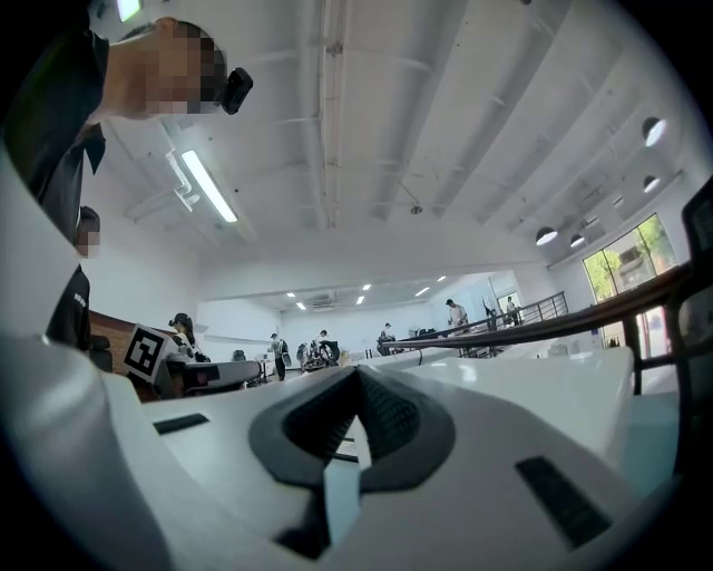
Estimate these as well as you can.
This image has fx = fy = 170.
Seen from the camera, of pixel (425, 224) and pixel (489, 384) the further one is pixel (425, 224).
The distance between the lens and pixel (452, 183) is 2.9 m.
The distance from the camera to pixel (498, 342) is 0.7 m.
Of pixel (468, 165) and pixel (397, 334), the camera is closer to pixel (468, 165).
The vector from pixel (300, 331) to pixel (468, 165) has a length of 6.0 m.
